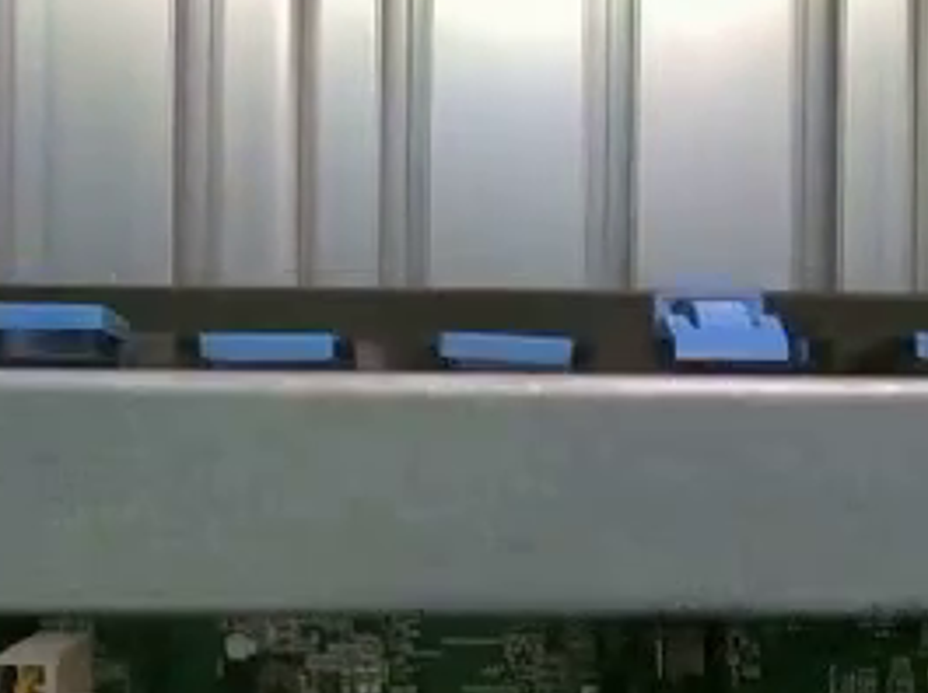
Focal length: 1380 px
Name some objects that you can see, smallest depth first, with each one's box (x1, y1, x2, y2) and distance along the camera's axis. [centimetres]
1. blue plastic clip: [438, 332, 578, 371], 11.9 cm
2. blue plastic clip: [196, 332, 350, 368], 12.0 cm
3. blue plastic clip: [655, 298, 802, 368], 12.8 cm

